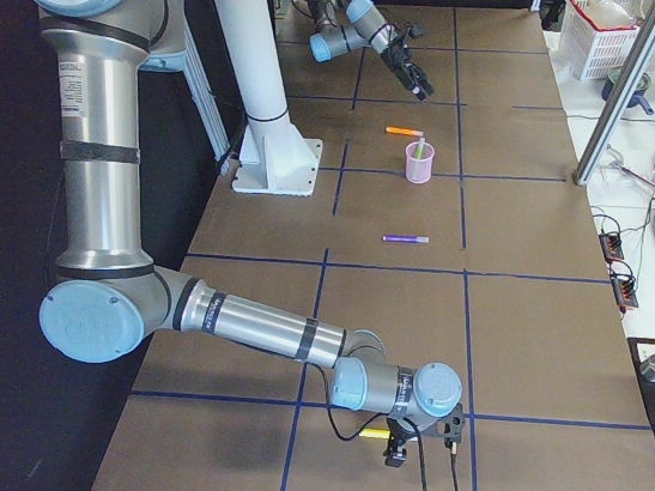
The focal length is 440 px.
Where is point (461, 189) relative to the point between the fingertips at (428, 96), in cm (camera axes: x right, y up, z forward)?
12.3, -24.2, 14.4
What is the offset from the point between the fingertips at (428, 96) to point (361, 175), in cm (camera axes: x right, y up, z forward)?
-20.3, -18.9, 17.2
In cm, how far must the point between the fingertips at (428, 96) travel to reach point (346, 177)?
36.0
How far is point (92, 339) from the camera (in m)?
0.572
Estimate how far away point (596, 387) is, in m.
1.045
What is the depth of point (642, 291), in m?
1.327
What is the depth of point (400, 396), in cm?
66.6
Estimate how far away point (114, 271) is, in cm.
56.9
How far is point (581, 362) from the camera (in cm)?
108.2
